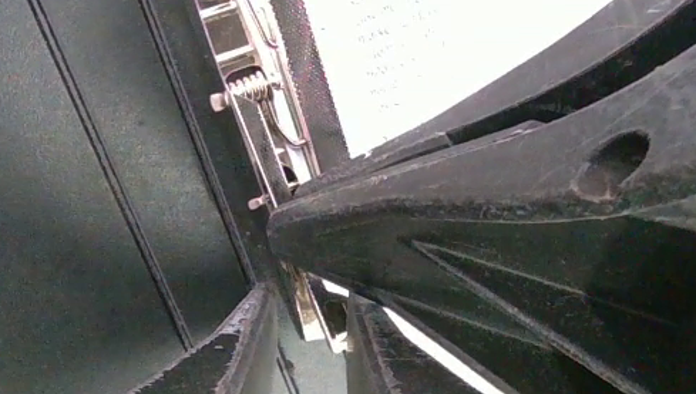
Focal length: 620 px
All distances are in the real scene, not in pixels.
[INFO] point (505, 342) to point (497, 258) straight line: 0.025 meters
[INFO] point (292, 202) to point (241, 293) straight line: 0.031 meters
[INFO] point (32, 37) to point (306, 23) straight line: 0.057 meters
[INFO] viewer distance to point (292, 202): 0.126 meters
[INFO] farther from camera (point (241, 293) vs point (497, 258)): point (241, 293)
[INFO] point (505, 342) camera depth: 0.120 meters
[INFO] viewer distance to point (187, 379): 0.086 meters
